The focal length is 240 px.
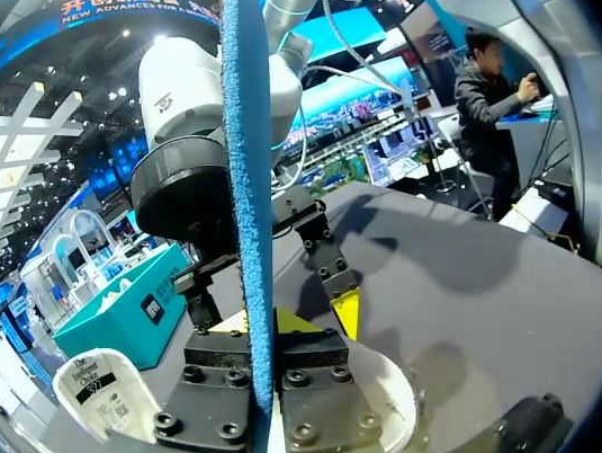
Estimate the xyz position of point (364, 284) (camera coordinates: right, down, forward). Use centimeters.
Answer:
(9.0, 8.2, 32.5)

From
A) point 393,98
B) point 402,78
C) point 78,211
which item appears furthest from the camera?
point 78,211

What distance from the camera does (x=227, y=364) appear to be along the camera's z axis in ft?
0.232

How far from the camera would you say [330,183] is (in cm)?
231.9

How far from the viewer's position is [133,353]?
30.7cm

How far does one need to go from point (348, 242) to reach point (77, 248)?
6.085 meters

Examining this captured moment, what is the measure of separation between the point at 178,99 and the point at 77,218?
236.76 inches

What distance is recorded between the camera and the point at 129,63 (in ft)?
11.002

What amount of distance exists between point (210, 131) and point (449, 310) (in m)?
0.286

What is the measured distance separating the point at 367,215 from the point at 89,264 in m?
5.858

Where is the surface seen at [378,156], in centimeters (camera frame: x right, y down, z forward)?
(79.7, -70.2, 225.4)

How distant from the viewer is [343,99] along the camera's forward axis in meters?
2.142

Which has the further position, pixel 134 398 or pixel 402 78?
pixel 402 78

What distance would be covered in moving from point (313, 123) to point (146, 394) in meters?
2.400

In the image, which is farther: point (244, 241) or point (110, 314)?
point (110, 314)

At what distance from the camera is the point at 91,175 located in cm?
488.4

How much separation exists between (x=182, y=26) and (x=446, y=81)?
5.831 meters

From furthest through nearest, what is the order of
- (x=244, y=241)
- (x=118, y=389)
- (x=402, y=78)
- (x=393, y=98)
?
(x=393, y=98) → (x=402, y=78) → (x=118, y=389) → (x=244, y=241)

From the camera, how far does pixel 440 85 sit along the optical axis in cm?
398.9

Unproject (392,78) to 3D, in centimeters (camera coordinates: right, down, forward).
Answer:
(93.8, -143.3, 189.5)

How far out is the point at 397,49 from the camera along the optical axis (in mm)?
3919

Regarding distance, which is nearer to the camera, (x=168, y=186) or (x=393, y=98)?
(x=168, y=186)

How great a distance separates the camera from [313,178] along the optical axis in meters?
2.319
